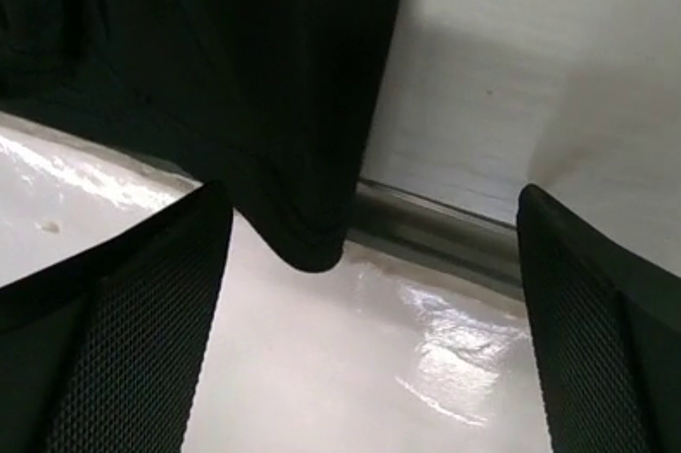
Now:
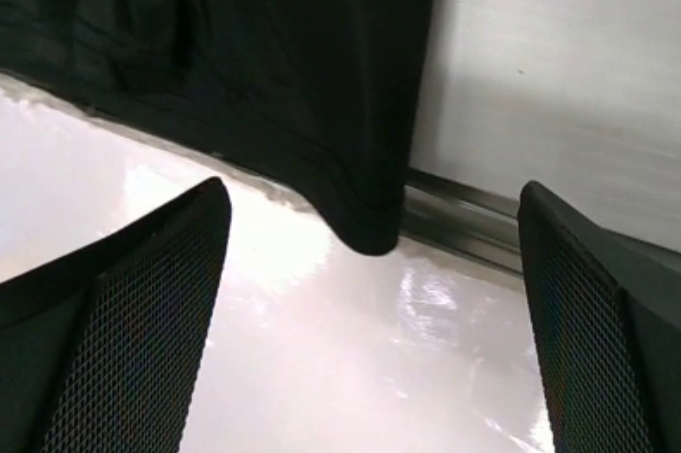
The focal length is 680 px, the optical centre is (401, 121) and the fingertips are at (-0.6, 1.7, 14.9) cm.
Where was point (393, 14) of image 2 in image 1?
[345, 25]
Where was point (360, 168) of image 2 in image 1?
[300, 184]
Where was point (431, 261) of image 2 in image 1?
[376, 267]
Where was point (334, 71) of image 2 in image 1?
[269, 80]
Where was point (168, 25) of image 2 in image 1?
[53, 20]
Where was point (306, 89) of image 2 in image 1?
[233, 95]
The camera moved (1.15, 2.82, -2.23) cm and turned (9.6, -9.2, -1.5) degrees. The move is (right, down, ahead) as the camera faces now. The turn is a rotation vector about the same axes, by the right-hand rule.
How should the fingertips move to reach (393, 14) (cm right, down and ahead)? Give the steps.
Match in image 1: (345, 25)
Lens distortion: small
Corrected for the turn = (345, 25) rotated by (-9.6, 9.2, 1.5) degrees = (456, 140)
Disparity in y = 140 - 14 = 126 px
Pixels from centre = 140 - 121 = 19 px
Depth = (focal length × move down - pixels from centre × move ahead) / disparity = (680 × 2.82 - 19 × (-2.23)) / 126 = (1917.6 - (-42.37)) / 126 = 1959.97 / 126 = 15.6 cm
Right of the camera = (x - centre x) × depth / focal length = (393 - 401) × 15.6 / 680 = -0.2 cm
Down from the camera = (y - centre y) × depth / focal length = (14 - 121) × 15.6 / 680 = -2.5 cm
Offset = (right, down, depth) - fingertips = (-0.2, -2.5, 15.6) - (-0.6, 1.7, 14.9) = (0.4, -4.2, 0.7) cm
Would closing now pinch that exact spot? no
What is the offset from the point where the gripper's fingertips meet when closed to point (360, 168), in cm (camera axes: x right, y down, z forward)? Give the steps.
Match in image 1: (300, 184)
Lens distortion: small
Corrected for the turn = (300, 184) rotated by (-9.6, 9.2, 1.5) degrees = (406, 299)
Disparity in y = 299 - 168 = 131 px
Pixels from centre = 299 - 121 = 178 px
Depth = (focal length × move down - pixels from centre × move ahead) / disparity = (680 × 2.82 - 178 × (-2.23)) / 131 = (1917.6 - (-396.94)) / 131 = 2314.54 / 131 = 17.7 cm
Right of the camera = (x - centre x) × depth / focal length = (360 - 401) × 17.7 / 680 = -1.1 cm
Down from the camera = (y - centre y) × depth / focal length = (168 - 121) × 17.7 / 680 = 1.2 cm
Offset = (right, down, depth) - fingertips = (-1.1, 1.2, 17.7) - (-0.6, 1.7, 14.9) = (-0.5, -0.5, 2.8) cm
Would closing now pinch that exact spot? no
